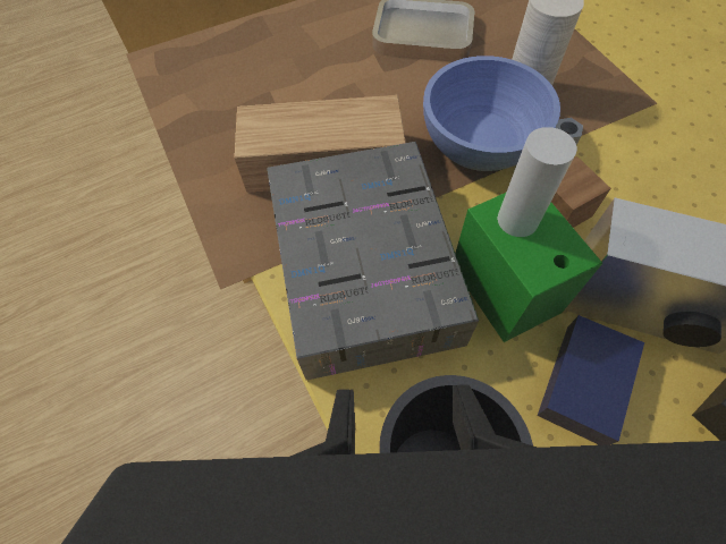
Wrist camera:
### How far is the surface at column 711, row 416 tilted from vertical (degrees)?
0

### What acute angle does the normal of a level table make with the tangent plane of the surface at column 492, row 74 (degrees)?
12

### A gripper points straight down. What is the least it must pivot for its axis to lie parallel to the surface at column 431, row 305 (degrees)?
90

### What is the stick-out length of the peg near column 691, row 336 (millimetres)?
8

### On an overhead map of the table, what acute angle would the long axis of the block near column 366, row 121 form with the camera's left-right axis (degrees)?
5

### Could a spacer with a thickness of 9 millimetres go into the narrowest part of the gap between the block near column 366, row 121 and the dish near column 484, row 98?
Yes

